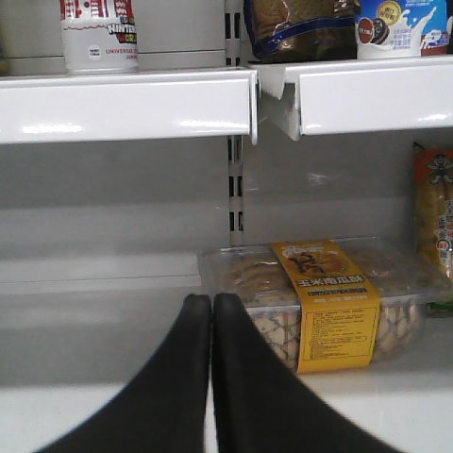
Q1. left or right of the gripper, the yellow label at (340,301)?
A1. right

Q2. Along the approach direction, how far is the yellow label at (340,301) past the fingertips (centimeters)?
A2. 26.5 centimetres

